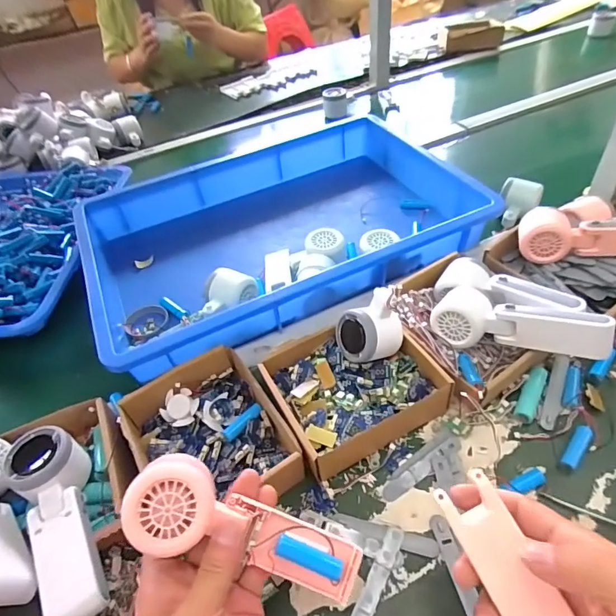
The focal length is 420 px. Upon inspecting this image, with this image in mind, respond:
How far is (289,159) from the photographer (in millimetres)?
800

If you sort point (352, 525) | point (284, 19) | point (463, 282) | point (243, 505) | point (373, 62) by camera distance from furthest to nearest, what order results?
point (284, 19) → point (373, 62) → point (463, 282) → point (352, 525) → point (243, 505)

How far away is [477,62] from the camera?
126.0 centimetres

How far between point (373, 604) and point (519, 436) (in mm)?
213

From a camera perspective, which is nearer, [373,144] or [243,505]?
[243,505]

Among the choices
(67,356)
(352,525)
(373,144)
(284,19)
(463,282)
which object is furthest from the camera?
(284,19)

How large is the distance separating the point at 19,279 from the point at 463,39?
1268 mm

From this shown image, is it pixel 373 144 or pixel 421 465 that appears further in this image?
pixel 373 144

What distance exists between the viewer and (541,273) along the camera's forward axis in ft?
1.80

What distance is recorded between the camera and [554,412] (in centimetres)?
43.9

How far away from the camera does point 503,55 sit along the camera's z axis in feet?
4.15

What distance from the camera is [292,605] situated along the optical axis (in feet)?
1.16

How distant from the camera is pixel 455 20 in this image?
149.3 centimetres

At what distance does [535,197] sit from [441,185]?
0.14 metres

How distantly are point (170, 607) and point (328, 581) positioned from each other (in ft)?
0.36

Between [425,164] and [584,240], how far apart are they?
29.9cm

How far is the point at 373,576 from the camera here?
0.36 metres

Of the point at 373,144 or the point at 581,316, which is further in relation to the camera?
the point at 373,144

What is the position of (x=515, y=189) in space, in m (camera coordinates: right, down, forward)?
(0.320, -0.183, 0.653)

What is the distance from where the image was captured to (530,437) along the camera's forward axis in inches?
16.90

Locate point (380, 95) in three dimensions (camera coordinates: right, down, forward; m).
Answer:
(0.186, -0.542, 1.080)

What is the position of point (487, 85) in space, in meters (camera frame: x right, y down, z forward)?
(0.558, -0.690, 1.313)

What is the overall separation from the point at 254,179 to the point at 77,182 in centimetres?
35.1
